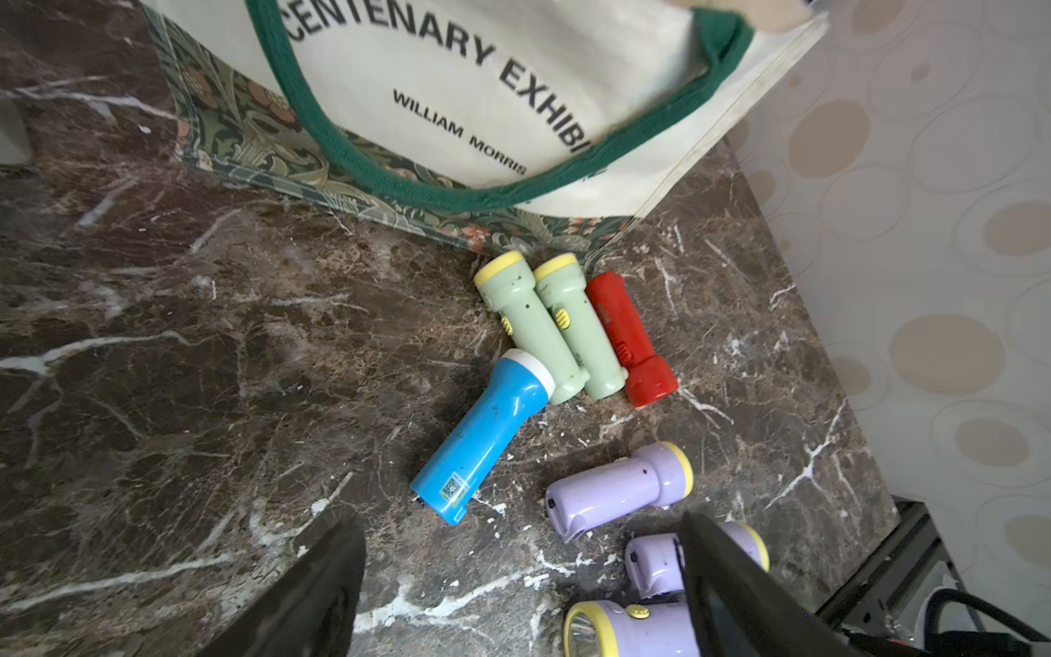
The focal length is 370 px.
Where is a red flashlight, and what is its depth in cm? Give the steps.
Location: (651, 384)
Opposite edges: (596, 276), (657, 399)
Span in the image = √((657 − 596)² + (399 − 276)²) = 137 px
Physical span ≈ 11.9 cm
Depth = focal length × physical span ÷ span in the image = 370 × 11.9 ÷ 137 = 32.1 cm
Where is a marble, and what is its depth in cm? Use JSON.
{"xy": [249, 350], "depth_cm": 23.5}
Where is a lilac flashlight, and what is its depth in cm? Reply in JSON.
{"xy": [600, 494], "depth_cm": 26.9}
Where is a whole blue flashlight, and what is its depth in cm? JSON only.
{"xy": [516, 395], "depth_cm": 26.0}
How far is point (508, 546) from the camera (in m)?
0.264
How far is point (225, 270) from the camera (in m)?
0.243
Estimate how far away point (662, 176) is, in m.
0.265
